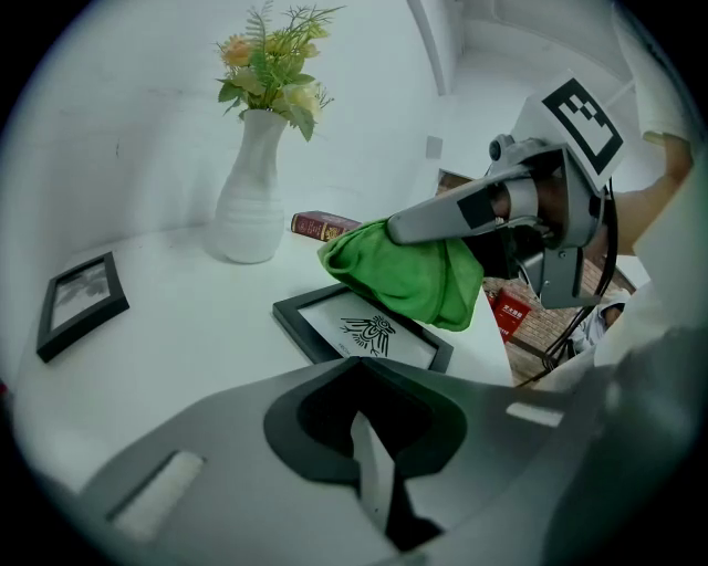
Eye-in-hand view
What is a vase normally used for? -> It is normally used to hold and display flowers.
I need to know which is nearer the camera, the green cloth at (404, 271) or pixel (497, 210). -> pixel (497, 210)
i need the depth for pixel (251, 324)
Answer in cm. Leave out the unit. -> 13.2
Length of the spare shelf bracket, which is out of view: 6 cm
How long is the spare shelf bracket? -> The spare shelf bracket is 6 cm long.
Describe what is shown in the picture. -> A gripper holds a green cloth over a black-framed picture on a white table, with a vase of flowers and another frame nearby.
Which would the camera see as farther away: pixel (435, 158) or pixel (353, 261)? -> pixel (435, 158)
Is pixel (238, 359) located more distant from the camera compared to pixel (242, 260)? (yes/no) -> no
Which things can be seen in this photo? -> There are two framed pictures, a vase of flowers, a book, a cloth, grippers and part of a person on or around a white table.
